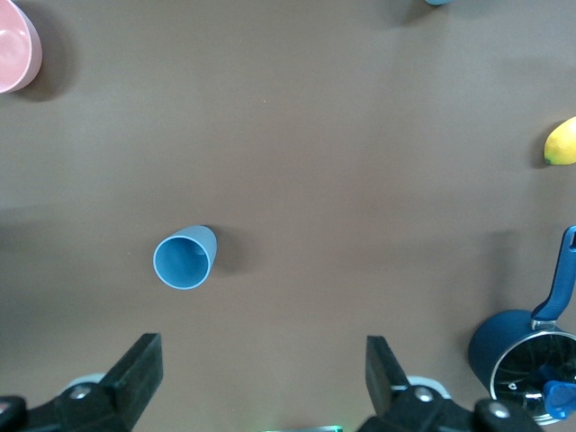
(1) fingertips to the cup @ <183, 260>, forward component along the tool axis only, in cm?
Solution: ~37.2 centimeters
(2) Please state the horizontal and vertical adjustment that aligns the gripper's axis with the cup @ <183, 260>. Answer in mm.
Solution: 151 millimeters to the left / 50 millimeters down
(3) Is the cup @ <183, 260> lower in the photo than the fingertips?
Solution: no
